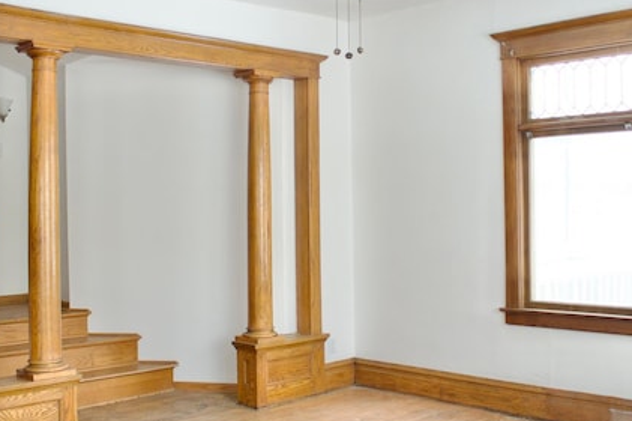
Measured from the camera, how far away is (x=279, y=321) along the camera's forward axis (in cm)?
581

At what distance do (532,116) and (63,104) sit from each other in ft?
12.3

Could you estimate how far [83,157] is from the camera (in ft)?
21.0

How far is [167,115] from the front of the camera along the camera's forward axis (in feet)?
20.0

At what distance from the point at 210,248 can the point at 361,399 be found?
5.16 feet

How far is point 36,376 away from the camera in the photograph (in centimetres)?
443

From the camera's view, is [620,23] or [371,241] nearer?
[620,23]

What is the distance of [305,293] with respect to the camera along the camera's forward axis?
5792 millimetres

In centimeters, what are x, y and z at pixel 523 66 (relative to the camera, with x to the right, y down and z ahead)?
(132, -91, 497)

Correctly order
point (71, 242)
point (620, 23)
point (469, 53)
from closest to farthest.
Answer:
point (620, 23) → point (469, 53) → point (71, 242)

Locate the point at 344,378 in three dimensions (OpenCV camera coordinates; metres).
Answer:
(0.21, 1.23, 5.91)

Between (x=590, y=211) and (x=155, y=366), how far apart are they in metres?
3.31

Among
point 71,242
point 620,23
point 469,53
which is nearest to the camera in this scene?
point 620,23

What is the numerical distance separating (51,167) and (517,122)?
280 cm

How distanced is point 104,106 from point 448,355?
3.23m

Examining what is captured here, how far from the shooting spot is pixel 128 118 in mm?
6198

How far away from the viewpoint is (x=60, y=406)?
447 centimetres

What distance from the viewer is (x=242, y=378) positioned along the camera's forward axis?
18.0 ft

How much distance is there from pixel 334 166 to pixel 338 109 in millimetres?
434

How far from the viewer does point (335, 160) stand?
595 centimetres

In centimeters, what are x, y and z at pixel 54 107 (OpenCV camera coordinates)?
(-149, -59, 464)

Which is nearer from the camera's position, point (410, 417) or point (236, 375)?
point (410, 417)
